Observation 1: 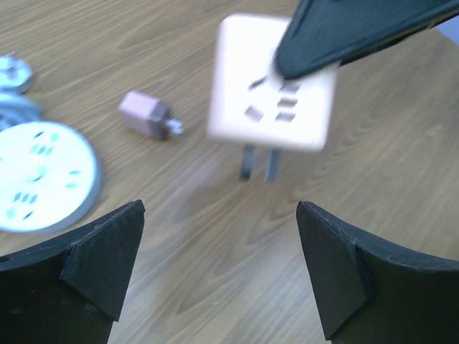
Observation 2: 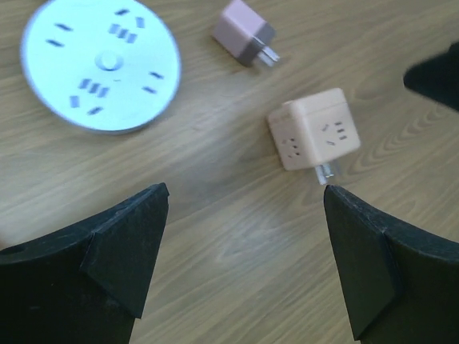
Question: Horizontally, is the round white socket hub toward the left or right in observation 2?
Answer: left

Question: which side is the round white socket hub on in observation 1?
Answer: left

